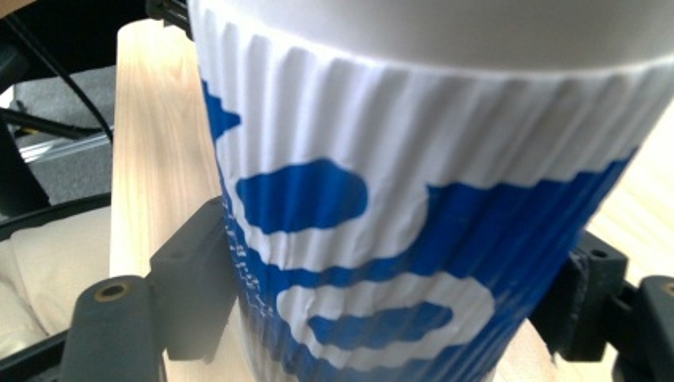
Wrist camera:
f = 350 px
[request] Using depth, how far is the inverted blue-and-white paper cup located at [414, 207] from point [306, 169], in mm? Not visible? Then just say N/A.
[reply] 15 mm or so.
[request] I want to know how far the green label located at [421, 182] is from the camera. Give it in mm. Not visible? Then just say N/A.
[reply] N/A
